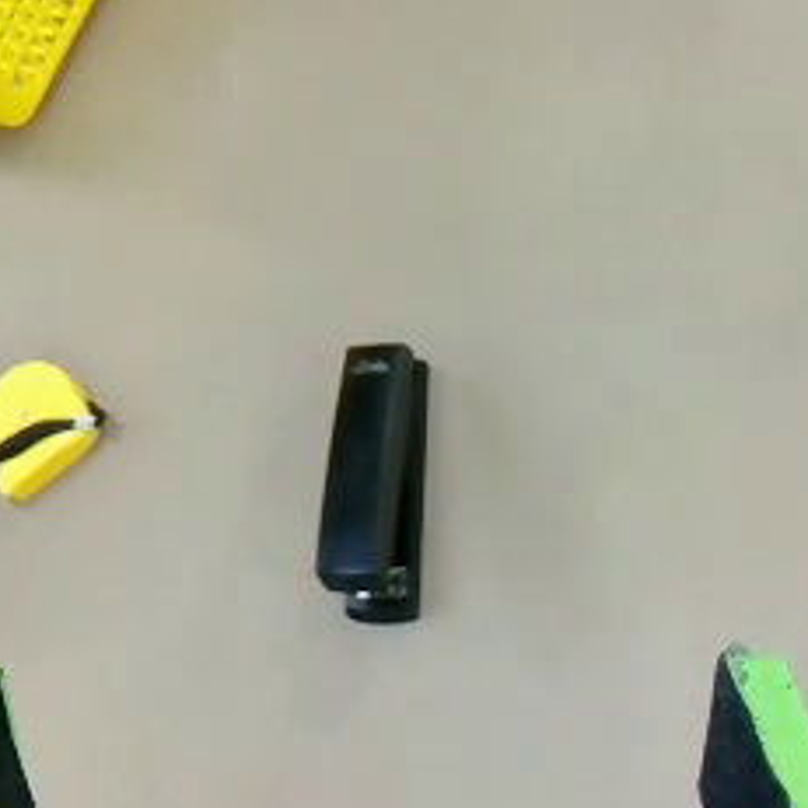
Actual length of the black stapler at pixel x=376, y=459, please. Report lengths in mm. Just the number.
=> 120
